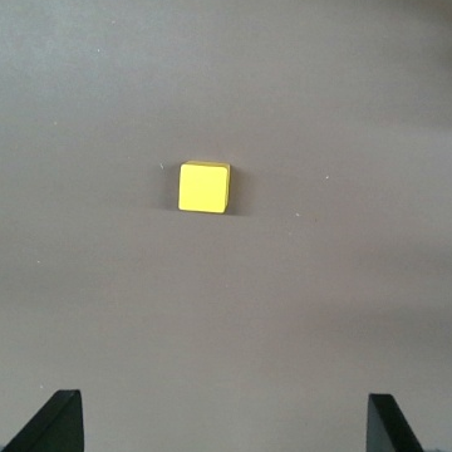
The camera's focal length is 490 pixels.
The gripper's remaining advance to be level with the block located at (204, 180) is 36 cm.
The up/down offset of the block located at (204, 180) from the tool axis, in the gripper's own frame, is 7 cm up.
Laterally, the block located at (204, 180) lies away from the gripper tips by 5 cm to the left.
